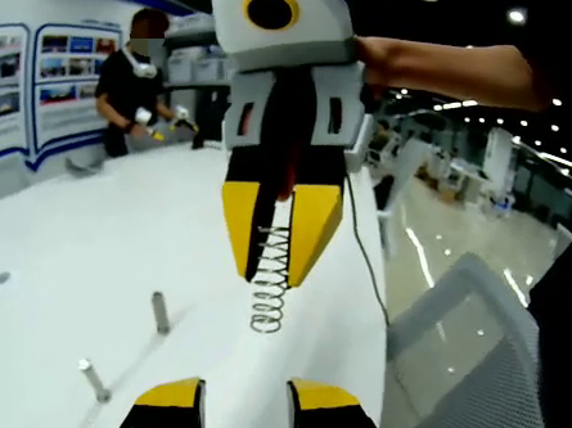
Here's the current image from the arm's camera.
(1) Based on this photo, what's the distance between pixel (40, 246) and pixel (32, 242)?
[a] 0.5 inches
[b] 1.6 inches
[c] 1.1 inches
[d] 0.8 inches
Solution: b
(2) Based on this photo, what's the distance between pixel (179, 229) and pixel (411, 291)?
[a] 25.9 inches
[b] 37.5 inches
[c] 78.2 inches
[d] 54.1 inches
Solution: c
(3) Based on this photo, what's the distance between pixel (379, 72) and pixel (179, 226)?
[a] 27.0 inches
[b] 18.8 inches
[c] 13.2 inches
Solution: b
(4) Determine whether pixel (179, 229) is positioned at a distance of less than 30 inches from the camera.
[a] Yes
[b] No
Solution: a
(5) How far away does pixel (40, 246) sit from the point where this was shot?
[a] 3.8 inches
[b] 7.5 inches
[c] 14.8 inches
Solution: c
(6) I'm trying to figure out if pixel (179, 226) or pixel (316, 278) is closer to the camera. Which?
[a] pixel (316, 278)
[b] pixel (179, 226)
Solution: a
